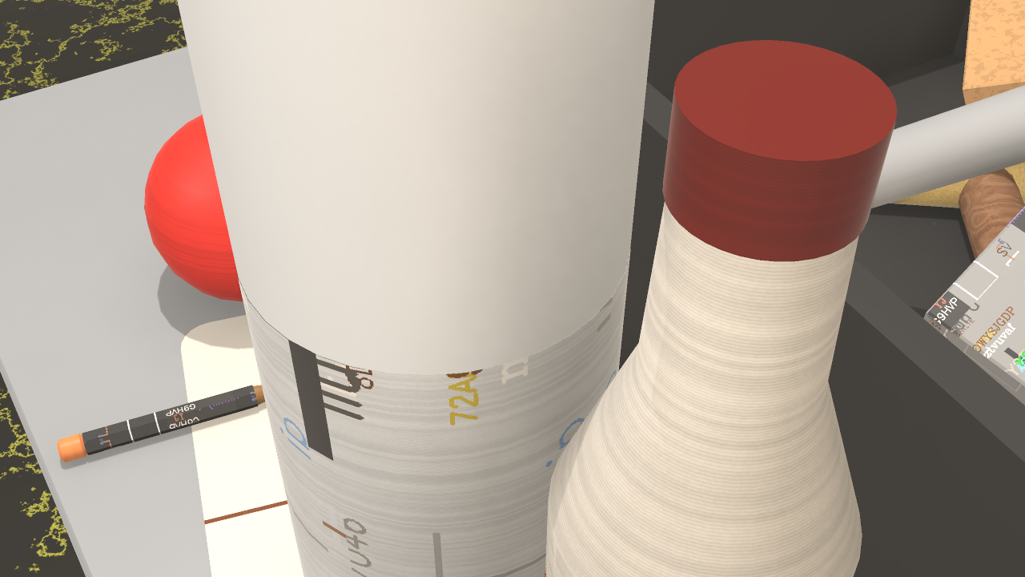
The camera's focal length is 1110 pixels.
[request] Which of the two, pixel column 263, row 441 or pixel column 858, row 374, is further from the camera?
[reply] Pixel column 263, row 441.
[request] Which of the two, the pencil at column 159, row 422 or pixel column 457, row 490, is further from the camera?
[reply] The pencil at column 159, row 422.
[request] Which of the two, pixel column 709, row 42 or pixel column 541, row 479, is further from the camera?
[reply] Pixel column 709, row 42.
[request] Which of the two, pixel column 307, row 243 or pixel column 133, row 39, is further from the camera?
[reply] Pixel column 133, row 39.
